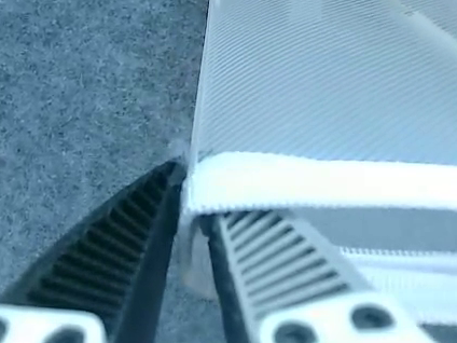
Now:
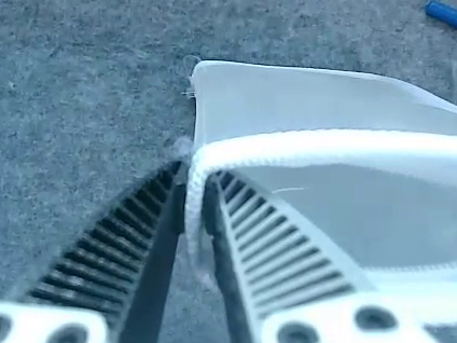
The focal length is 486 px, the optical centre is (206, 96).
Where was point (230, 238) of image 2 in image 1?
on the gripper
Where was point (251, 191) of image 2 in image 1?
moved
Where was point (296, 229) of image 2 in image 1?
on the gripper
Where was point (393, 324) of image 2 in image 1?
on the gripper
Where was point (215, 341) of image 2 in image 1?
hidden
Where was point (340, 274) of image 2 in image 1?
on the gripper
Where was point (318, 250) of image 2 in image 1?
on the gripper
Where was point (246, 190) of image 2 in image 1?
moved
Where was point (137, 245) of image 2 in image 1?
on the gripper
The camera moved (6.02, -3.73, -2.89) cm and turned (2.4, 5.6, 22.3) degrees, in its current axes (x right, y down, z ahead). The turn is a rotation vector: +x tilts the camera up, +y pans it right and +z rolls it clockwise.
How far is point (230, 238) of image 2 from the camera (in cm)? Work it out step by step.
Match in image 1: it moves with the camera, so can't triangulate
Estimated depth ≈ 9.9 cm
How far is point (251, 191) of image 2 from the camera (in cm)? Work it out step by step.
Match in image 1: it moved, so can't triangulate
Estimated depth ≈ 11.4 cm
